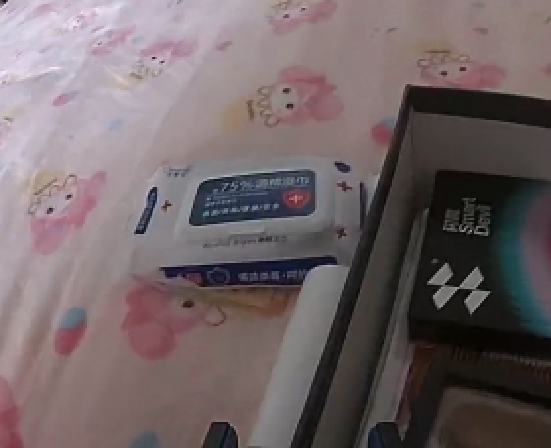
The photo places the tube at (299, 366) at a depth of 19.8 centimetres.
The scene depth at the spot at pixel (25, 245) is 33.1 centimetres.
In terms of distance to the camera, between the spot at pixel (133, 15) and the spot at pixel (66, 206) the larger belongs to the spot at pixel (133, 15).
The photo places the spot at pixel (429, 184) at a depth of 24.2 centimetres.
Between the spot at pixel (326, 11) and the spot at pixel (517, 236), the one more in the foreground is the spot at pixel (517, 236).
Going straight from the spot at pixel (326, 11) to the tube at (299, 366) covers 41.7 centimetres.
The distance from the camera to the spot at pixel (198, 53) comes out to 46.8 centimetres.
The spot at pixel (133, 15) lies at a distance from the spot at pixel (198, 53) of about 23.3 centimetres.
